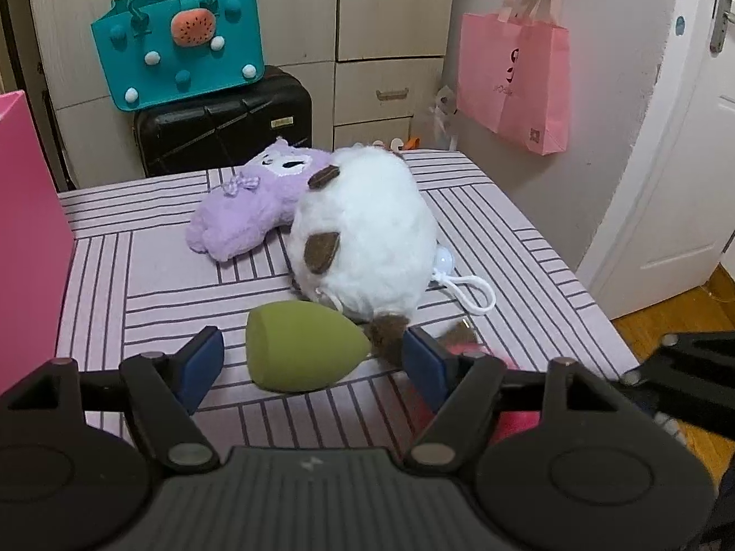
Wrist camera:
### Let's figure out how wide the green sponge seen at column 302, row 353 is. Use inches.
2.1 in

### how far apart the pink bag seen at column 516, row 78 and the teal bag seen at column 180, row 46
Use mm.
657 mm

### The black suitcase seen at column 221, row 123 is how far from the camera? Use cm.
73.9 cm

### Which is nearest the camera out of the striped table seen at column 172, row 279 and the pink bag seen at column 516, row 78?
The striped table

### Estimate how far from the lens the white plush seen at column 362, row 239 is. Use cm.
17.3 cm

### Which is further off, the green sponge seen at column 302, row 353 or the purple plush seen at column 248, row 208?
The purple plush

